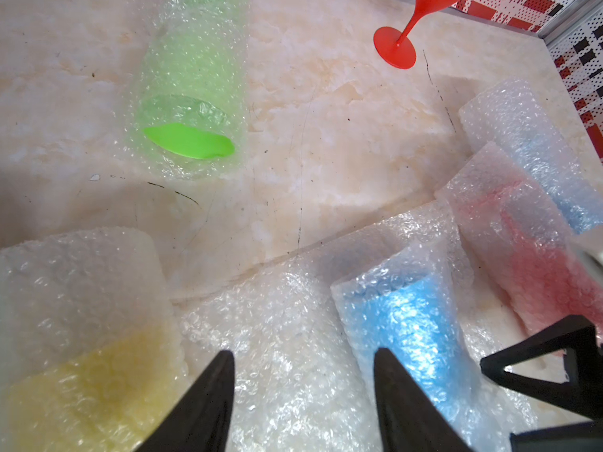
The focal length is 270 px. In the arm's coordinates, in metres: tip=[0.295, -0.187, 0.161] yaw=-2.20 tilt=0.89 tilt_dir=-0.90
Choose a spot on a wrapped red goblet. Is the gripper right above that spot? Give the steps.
Wrapped red goblet: pixel (534, 257)
Going straight down, the gripper lands at: (250, 341)
Gap right in the image ~ 0.280 m
Gap up in the image ~ 0.071 m
Image right, in the arm's axes = (cos(yaw), sin(yaw)) = (cos(-2.20), sin(-2.20)) = (-0.589, -0.808)
Image up, in the arm's axes = (-sin(yaw), cos(yaw)) = (0.808, -0.589)
Move = gap right * image right + gap up * image up = 0.280 * (-0.589, -0.808) + 0.071 * (0.808, -0.589) = (-0.108, -0.268) m
Target = tip + move = (0.295, -0.187) + (-0.108, -0.268) = (0.187, -0.455) m
Distance to move = sqrt((-0.108)**2 + (-0.268)**2) = 0.289 m
Lined up (within 0.02 m)? 0.289 >= 0.02, so no
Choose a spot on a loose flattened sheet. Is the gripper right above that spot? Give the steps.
Loose flattened sheet: pixel (280, 327)
Going straight down, the gripper lands at: (250, 341)
Gap right in the image ~ 0.026 m
Gap up in the image ~ 0.010 m
Image right, in the arm's axes = (cos(yaw), sin(yaw)) = (cos(-2.20), sin(-2.20)) = (-0.589, -0.808)
Image up, in the arm's axes = (-sin(yaw), cos(yaw)) = (0.808, -0.589)
Move = gap right * image right + gap up * image up = 0.026 * (-0.589, -0.808) + 0.010 * (0.808, -0.589) = (-0.007, -0.027) m
Target = tip + move = (0.295, -0.187) + (-0.007, -0.027) = (0.288, -0.214) m
Distance to move = sqrt((-0.007)**2 + (-0.027)**2) = 0.028 m
Lined up (within 0.02 m)? 0.028 >= 0.02, so no
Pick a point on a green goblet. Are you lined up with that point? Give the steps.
Green goblet: pixel (190, 61)
Going straight down, the gripper lands at: (250, 341)
Gap right in the image ~ -0.067 m
Gap up in the image ~ 0.184 m
Image right, in the arm's axes = (cos(yaw), sin(yaw)) = (cos(-2.20), sin(-2.20)) = (-0.589, -0.808)
Image up, in the arm's axes = (-sin(yaw), cos(yaw)) = (0.808, -0.589)
Move = gap right * image right + gap up * image up = -0.067 * (-0.589, -0.808) + 0.184 * (0.808, -0.589) = (0.188, -0.054) m
Target = tip + move = (0.295, -0.187) + (0.188, -0.054) = (0.483, -0.241) m
Distance to move = sqrt(0.188**2 + (-0.054)**2) = 0.196 m
Lined up (within 0.02 m)? 0.196 >= 0.02, so no
